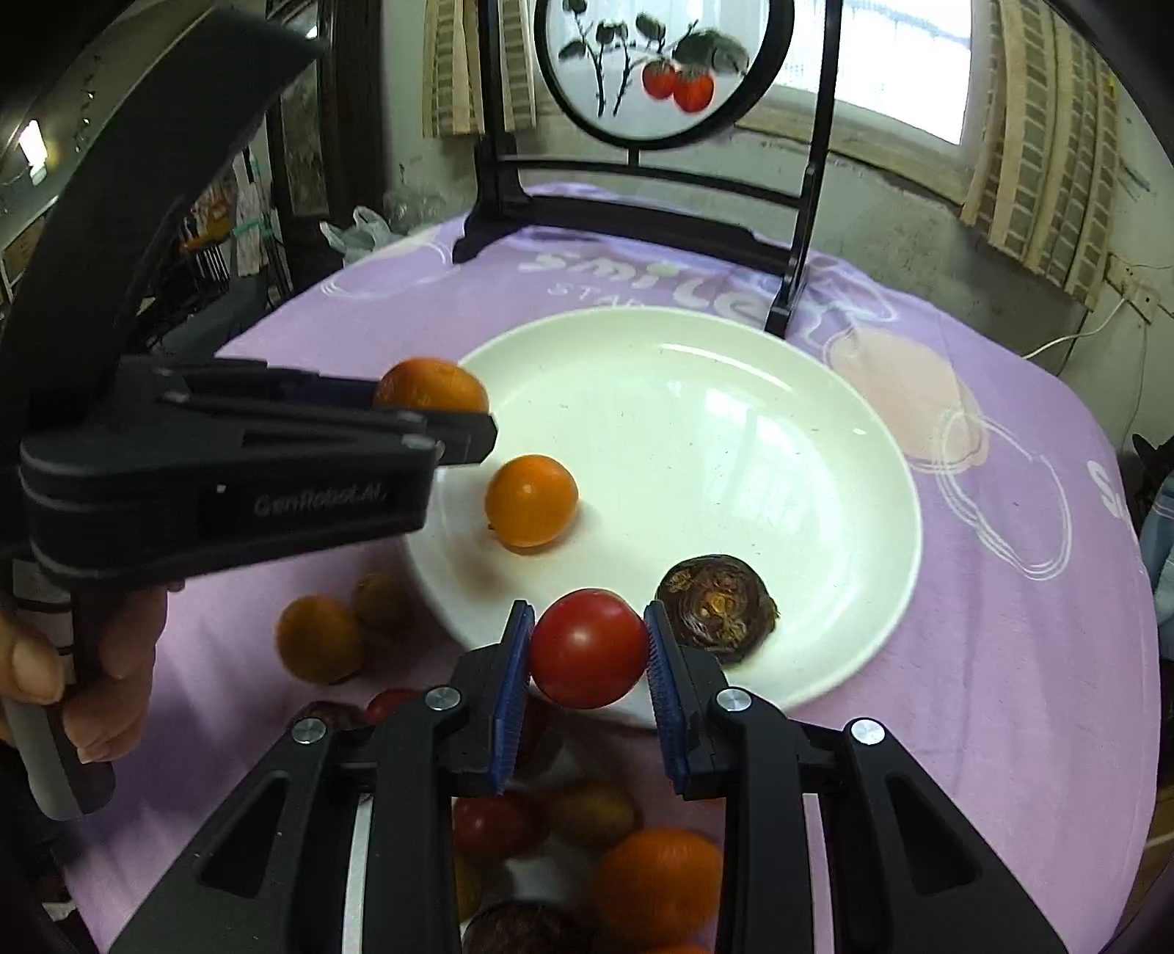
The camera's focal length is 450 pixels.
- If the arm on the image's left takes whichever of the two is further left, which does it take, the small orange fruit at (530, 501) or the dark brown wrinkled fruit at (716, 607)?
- The small orange fruit.
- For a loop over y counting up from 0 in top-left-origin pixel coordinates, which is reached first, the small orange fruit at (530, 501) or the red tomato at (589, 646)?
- The small orange fruit.
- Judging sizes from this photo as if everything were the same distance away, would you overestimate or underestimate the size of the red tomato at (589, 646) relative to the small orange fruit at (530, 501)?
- Overestimate.
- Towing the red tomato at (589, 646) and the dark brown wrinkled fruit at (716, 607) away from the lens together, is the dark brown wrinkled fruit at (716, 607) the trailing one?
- No.
